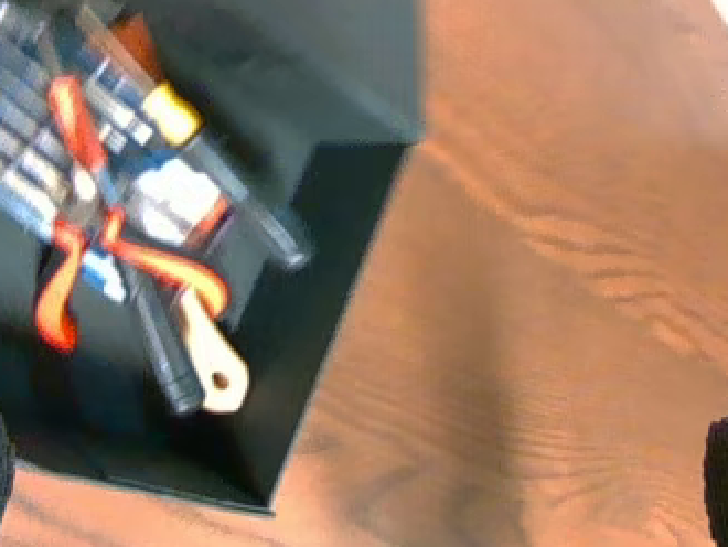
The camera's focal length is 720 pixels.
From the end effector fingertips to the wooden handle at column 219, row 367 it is 246 millimetres.
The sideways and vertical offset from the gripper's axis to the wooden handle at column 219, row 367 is 65 millimetres to the left and 143 millimetres down.
